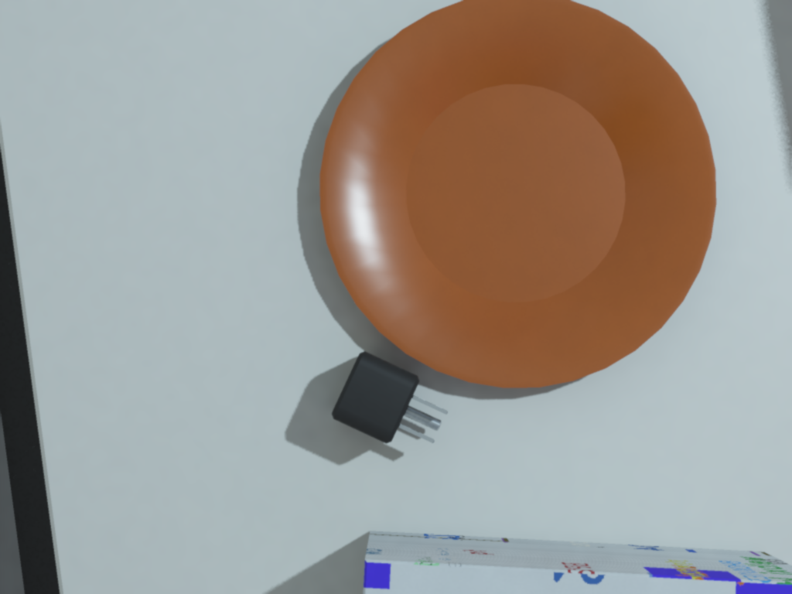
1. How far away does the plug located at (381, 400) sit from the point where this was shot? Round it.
Roughly 59 cm from the viewpoint.
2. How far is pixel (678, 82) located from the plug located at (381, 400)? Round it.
Roughly 18 cm in a straight line.
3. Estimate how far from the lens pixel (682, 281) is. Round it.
Roughly 62 cm.
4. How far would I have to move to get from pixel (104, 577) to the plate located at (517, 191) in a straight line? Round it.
Best guess: 24 cm.
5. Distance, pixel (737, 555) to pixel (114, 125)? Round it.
I get 31 cm.
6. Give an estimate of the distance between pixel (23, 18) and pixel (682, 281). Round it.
Straight line: 30 cm.
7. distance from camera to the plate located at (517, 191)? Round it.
It's about 63 cm away.
